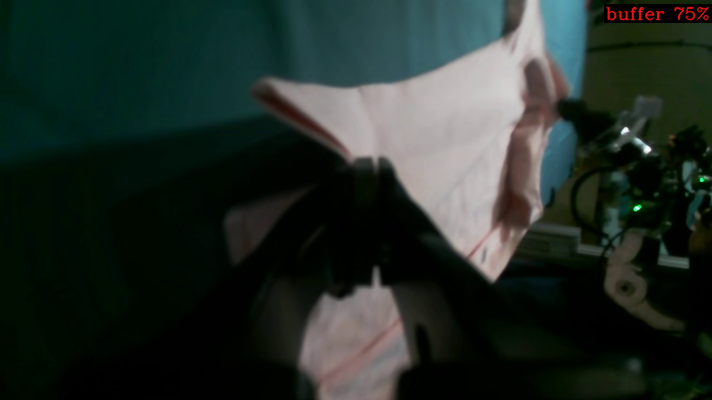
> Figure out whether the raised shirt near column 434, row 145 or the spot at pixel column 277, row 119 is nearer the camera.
the spot at pixel column 277, row 119
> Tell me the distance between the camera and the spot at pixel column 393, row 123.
about 25.5 cm
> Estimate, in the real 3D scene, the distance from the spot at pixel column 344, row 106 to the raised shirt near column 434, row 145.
about 12.2 cm
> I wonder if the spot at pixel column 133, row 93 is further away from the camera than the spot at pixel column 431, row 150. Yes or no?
no
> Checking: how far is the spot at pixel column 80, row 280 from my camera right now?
about 11.9 cm
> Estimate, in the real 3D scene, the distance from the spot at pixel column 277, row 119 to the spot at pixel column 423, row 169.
about 15.7 cm
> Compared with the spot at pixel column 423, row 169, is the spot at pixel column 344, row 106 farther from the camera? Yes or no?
no
